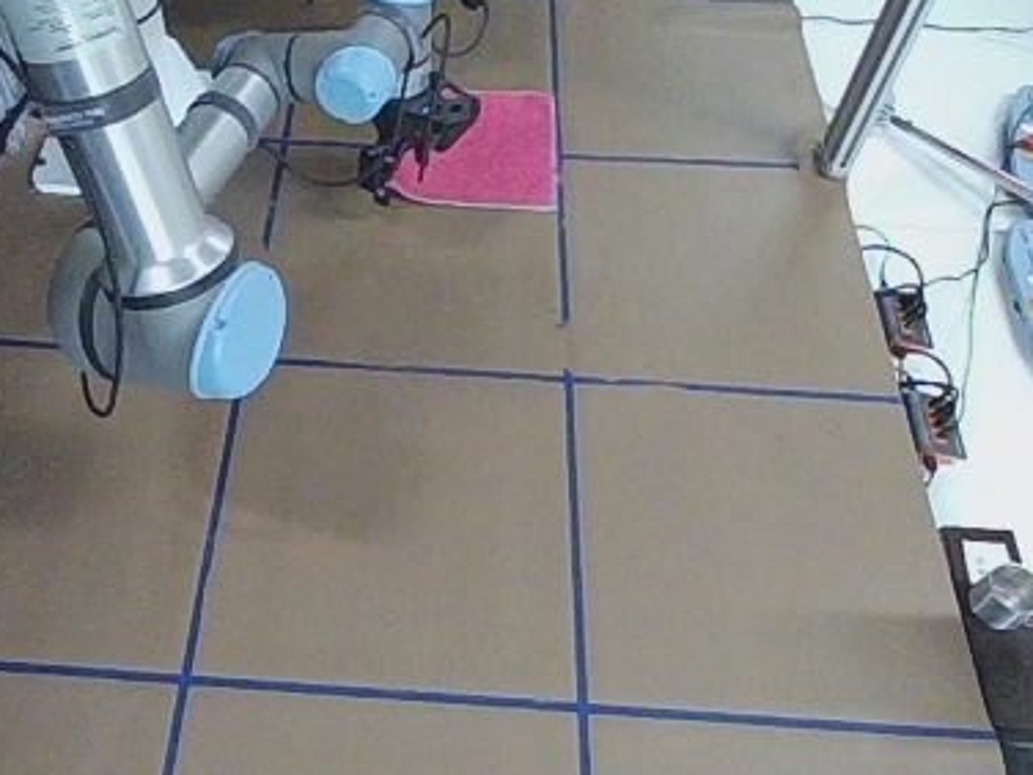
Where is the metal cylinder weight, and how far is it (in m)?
(1004, 597), 1.077 m
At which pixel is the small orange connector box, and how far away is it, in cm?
(902, 309), 138.0 cm
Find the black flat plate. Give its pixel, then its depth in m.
(1017, 669), 1.066 m
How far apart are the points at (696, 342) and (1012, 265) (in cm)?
55.2
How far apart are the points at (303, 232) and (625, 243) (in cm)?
43.7
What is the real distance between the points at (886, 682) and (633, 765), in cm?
27.8
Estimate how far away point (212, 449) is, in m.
1.177
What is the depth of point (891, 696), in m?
1.010
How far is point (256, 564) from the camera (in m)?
1.093
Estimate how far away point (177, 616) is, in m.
1.057
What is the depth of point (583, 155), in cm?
146.3
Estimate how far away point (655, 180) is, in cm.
143.8
